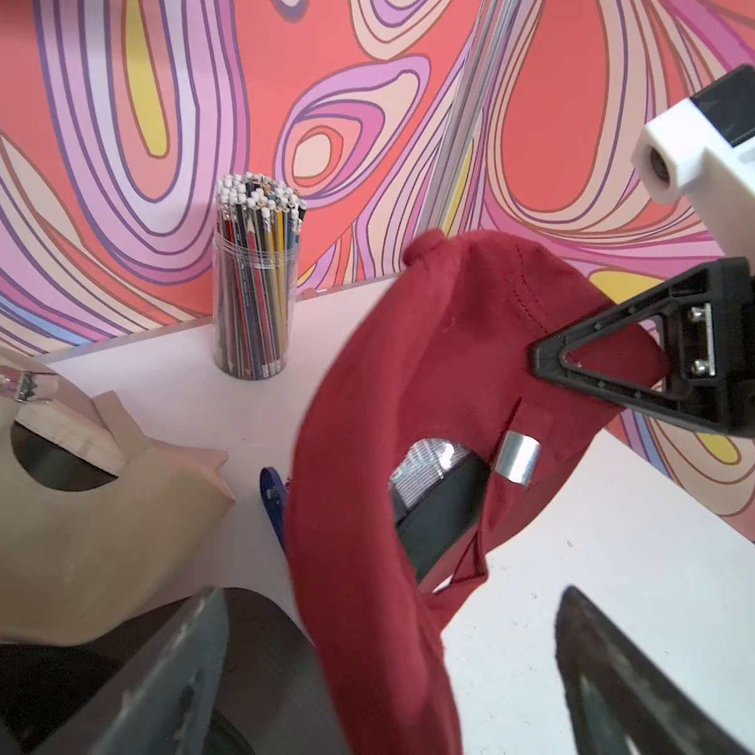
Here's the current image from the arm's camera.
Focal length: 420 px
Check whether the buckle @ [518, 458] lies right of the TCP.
yes
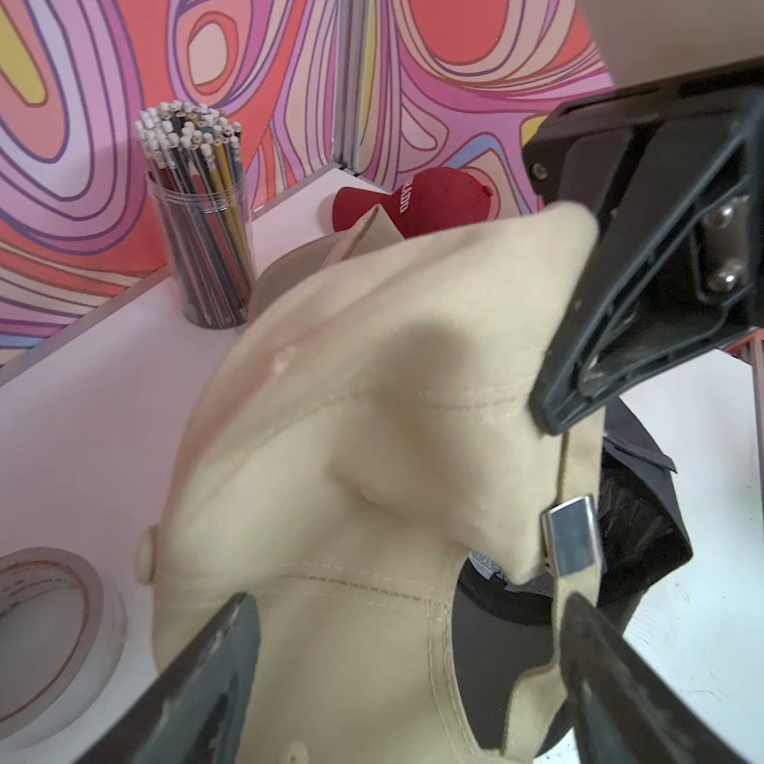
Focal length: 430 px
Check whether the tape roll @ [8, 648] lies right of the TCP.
no
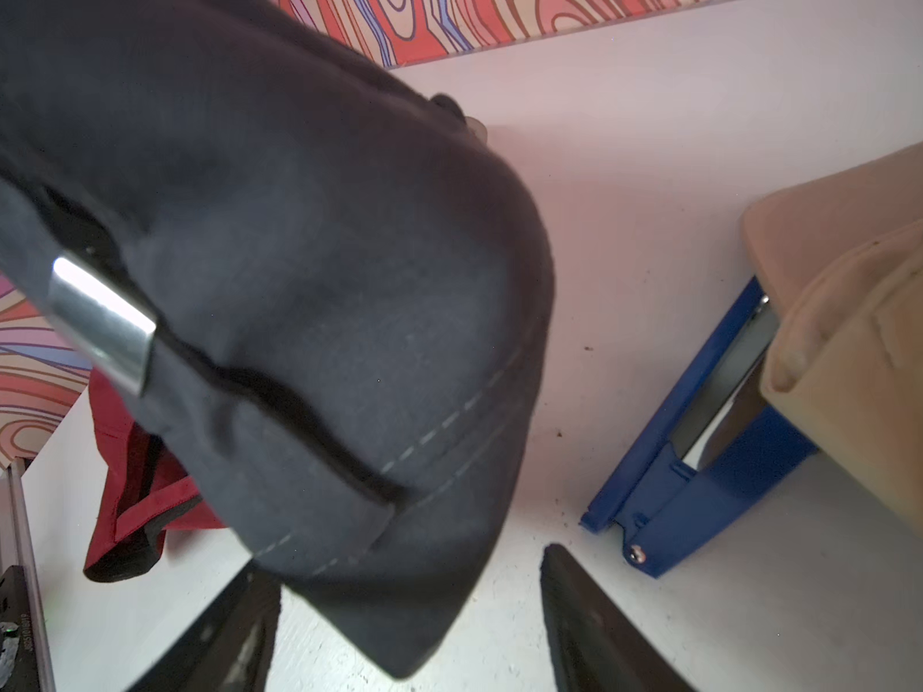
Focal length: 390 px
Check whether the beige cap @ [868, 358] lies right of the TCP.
yes
